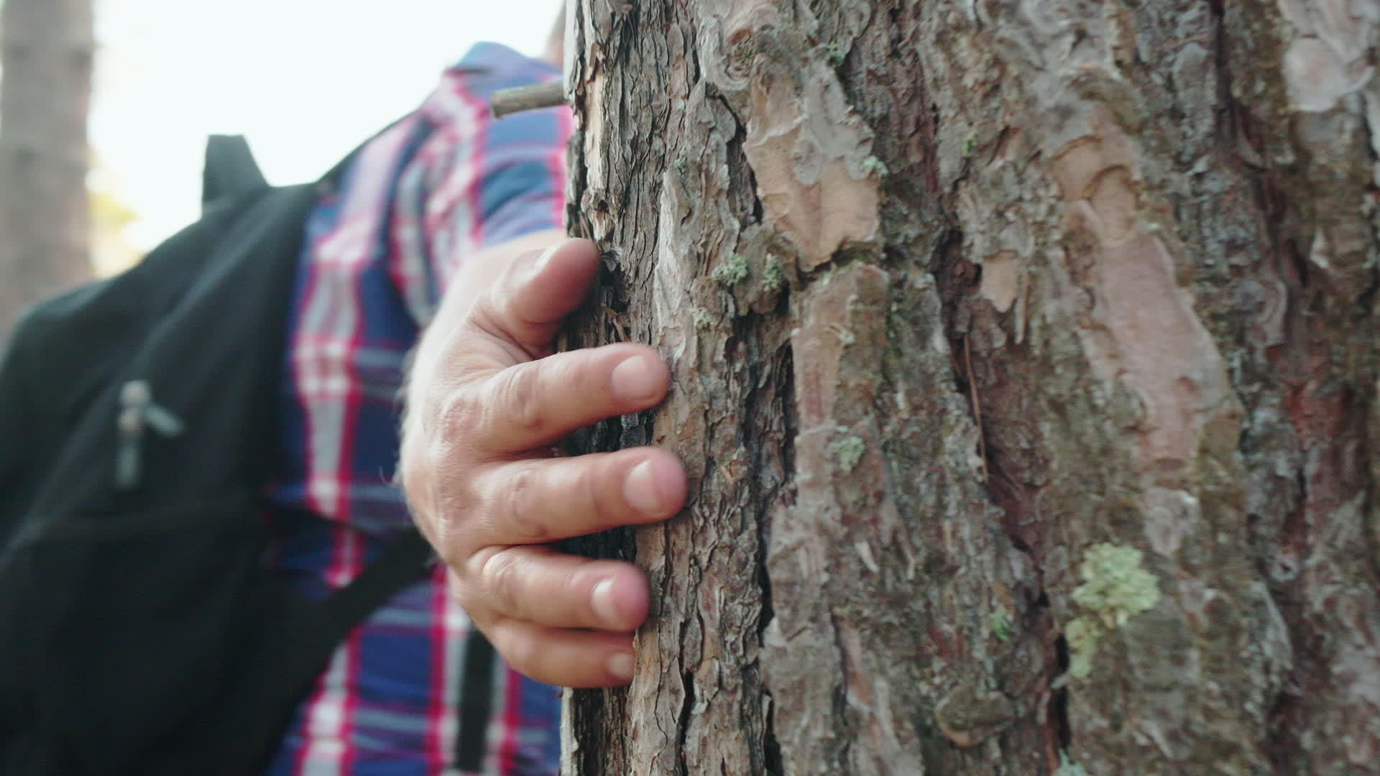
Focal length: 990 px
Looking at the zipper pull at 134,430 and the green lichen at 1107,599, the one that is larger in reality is the zipper pull.
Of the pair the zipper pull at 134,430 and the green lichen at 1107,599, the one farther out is the zipper pull.
